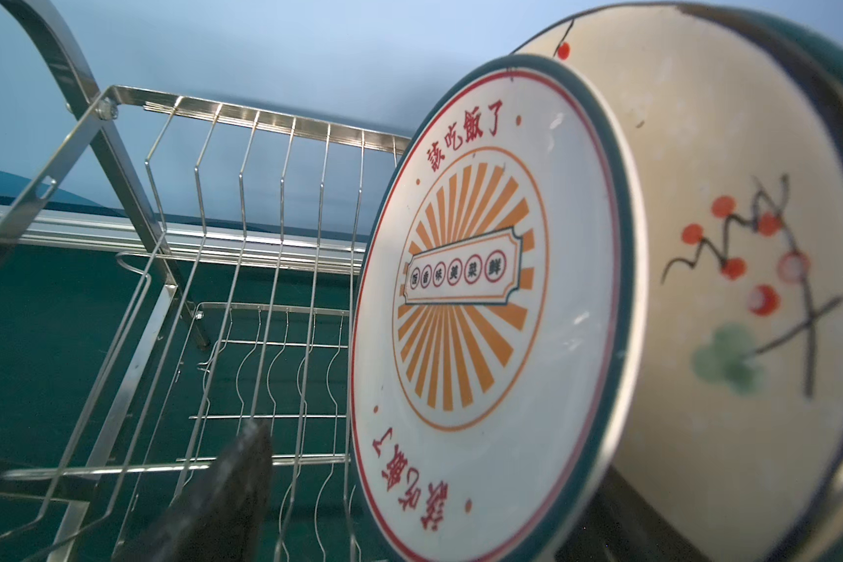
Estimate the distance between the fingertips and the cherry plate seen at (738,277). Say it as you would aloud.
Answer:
Nine centimetres
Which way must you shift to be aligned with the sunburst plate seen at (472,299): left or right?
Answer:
Right
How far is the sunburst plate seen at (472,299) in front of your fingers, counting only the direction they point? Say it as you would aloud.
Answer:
Four centimetres
